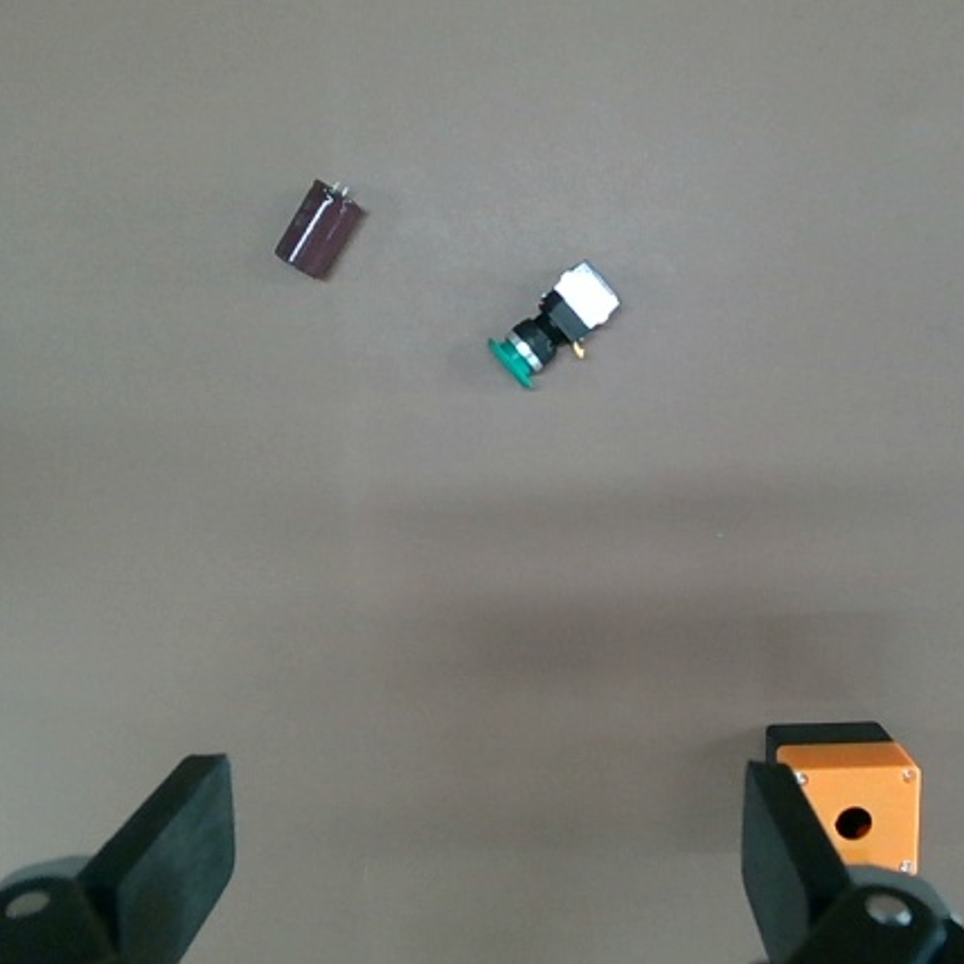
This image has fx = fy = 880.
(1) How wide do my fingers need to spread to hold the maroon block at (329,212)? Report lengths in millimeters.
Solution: 32 millimeters
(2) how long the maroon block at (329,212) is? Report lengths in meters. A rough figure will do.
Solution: 0.05 meters
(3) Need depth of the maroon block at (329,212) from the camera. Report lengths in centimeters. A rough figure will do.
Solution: 51 centimeters
